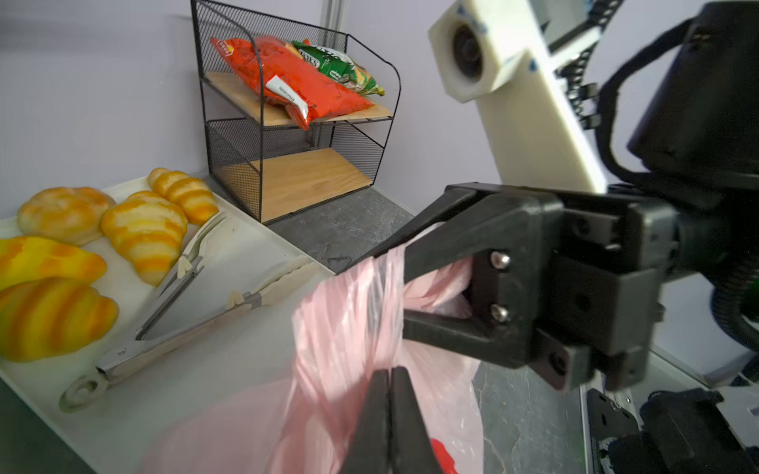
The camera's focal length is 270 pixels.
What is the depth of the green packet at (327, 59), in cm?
48.2
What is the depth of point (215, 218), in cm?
37.6
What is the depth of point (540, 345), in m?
0.10
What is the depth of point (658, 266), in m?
0.08
